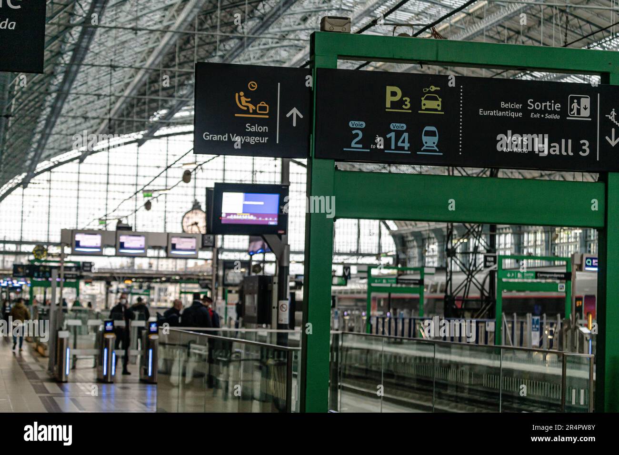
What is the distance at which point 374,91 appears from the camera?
6711 mm

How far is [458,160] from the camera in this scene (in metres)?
6.69

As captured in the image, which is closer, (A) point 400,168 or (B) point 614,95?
(B) point 614,95

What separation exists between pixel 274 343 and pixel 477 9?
19.8 meters

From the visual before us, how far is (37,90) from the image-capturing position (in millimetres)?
32062

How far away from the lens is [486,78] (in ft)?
22.5

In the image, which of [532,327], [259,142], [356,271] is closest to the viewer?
[259,142]

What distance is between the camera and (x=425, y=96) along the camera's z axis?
22.1 feet

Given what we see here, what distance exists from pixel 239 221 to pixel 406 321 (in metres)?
10.8

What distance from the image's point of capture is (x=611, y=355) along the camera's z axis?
6918 millimetres

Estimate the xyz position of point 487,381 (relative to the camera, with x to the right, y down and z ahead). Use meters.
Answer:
(1.70, 1.47, 7.95)

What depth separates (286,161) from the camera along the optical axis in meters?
14.1

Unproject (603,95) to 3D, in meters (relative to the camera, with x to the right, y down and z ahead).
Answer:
(2.44, -1.10, 6.91)

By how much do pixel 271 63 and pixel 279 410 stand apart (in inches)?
1308

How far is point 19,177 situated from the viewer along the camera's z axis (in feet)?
189

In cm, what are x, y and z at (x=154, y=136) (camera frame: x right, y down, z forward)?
(-1048, -613, 5625)

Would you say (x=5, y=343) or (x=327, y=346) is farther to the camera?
(x=5, y=343)

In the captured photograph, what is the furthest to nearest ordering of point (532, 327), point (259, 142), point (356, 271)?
point (356, 271) > point (532, 327) > point (259, 142)

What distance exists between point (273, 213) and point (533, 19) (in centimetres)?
1853

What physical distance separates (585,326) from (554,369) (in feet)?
46.2

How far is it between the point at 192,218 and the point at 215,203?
1367 centimetres

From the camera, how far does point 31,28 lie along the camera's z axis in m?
6.27

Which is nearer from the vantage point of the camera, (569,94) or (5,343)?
(569,94)
